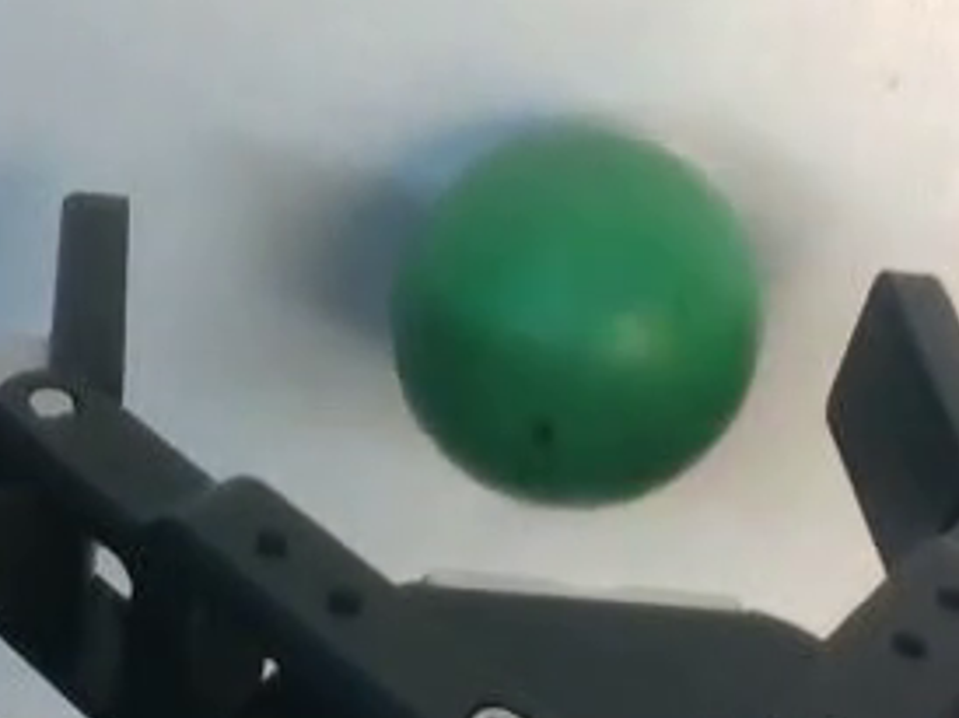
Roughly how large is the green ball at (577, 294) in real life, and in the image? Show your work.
Physical size ≈ 4.4 cm
Endpoints: (577, 120), (577, 502)
Size in the image = 502 − 120 = 382 px
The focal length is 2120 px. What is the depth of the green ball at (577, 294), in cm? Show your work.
Depth = focal length × physical size ÷ size in the image = 2120 × 4.4 ÷ 382 = 24.4 cm
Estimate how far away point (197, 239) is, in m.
0.27
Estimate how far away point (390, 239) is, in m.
0.27
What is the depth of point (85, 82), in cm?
26.0
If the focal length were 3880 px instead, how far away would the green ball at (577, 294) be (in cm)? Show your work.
Depth = focal length × physical size ÷ size in the image = 3880 × 4.4 ÷ 382 = 44.7 cm
